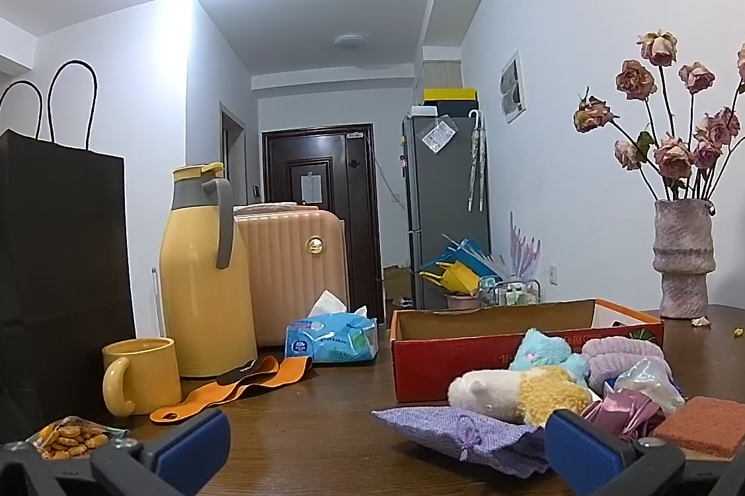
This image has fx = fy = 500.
Question: If the blue plush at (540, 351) and the blue tissue pack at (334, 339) traded places, would the blue tissue pack then be on the right or left of the blue plush in the photo?
Answer: right

Question: In a left-right mirrored copy of the photo, which side of the blue tissue pack is the blue plush on, right or left?
Answer: left

Question: When painting this scene from back to front, would the blue tissue pack be painted after the blue plush?
Answer: no

Question: For the quickest grab of the bag at (36, 219), should the gripper parked at the left or right edge of the picture be used?
Answer: left

